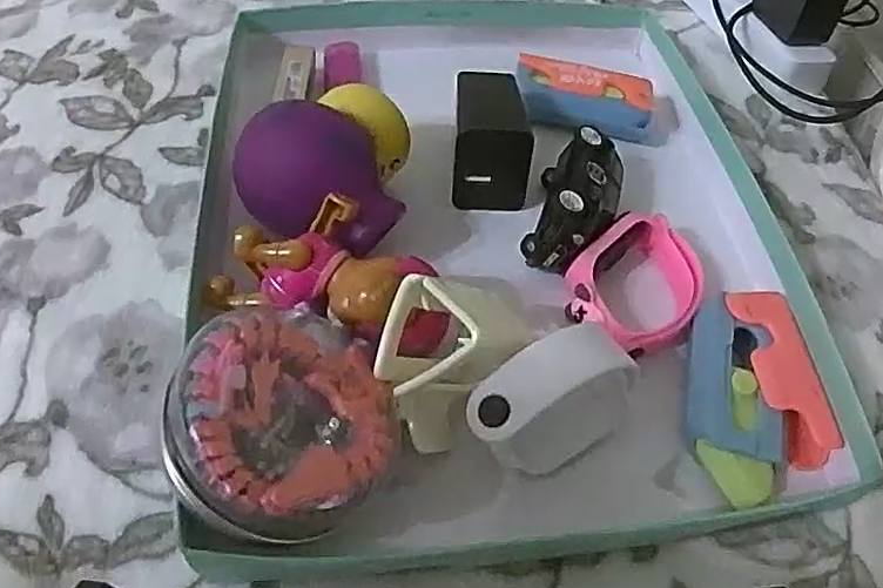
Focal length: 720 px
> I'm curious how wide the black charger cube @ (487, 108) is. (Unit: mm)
30
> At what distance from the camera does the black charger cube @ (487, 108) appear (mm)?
275
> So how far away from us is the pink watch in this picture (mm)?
280
